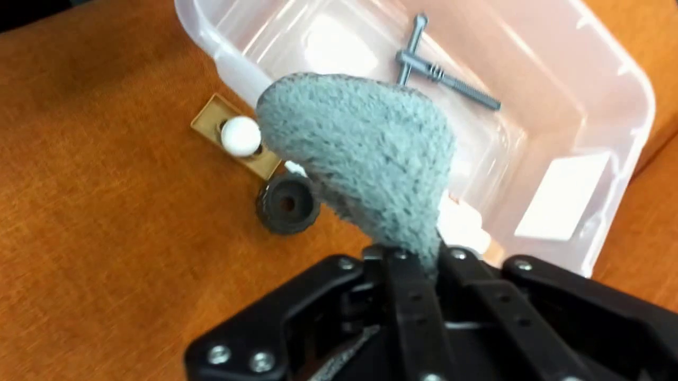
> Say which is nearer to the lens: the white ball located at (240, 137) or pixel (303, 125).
pixel (303, 125)
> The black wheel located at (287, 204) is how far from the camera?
367 mm
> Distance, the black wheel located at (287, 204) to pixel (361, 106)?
240 mm
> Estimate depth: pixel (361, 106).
139 mm
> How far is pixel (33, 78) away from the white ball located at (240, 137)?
174 mm
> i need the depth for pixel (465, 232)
385 mm
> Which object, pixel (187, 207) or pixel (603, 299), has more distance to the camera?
pixel (187, 207)
